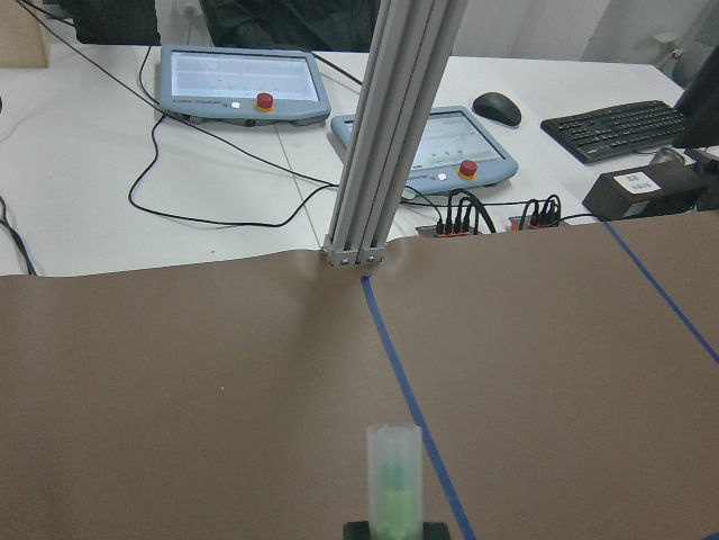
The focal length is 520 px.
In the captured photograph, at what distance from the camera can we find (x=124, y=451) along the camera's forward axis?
420 millimetres

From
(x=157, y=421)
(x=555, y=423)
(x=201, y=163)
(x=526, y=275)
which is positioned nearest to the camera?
(x=157, y=421)

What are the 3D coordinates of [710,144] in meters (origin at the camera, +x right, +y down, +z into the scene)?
(0.639, -0.232, 0.944)

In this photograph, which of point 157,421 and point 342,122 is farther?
point 342,122

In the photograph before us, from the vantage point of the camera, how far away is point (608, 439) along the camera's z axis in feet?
1.702

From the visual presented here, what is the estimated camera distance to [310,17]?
4.249ft

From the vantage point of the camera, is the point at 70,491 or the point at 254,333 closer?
the point at 70,491

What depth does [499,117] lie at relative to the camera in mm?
1112

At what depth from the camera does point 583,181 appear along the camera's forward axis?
1025mm

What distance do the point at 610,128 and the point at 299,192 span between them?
2.478 ft

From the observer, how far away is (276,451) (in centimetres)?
44.5

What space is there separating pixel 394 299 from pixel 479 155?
1.577ft

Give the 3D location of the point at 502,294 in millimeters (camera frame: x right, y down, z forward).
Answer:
(172, 26, 626)

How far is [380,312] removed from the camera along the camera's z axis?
1.868 feet

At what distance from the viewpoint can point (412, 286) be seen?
60.4 cm

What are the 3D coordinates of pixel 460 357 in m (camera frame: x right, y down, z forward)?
(0.106, 0.090, 0.550)

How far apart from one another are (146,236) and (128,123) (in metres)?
0.271

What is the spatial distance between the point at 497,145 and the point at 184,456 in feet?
2.603

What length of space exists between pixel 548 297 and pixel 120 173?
25.15 inches

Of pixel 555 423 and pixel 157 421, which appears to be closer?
pixel 157 421

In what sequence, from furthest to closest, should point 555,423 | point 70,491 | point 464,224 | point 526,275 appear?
point 464,224 > point 526,275 > point 555,423 > point 70,491

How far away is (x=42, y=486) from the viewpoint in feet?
1.284

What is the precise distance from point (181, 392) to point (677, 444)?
0.493 meters
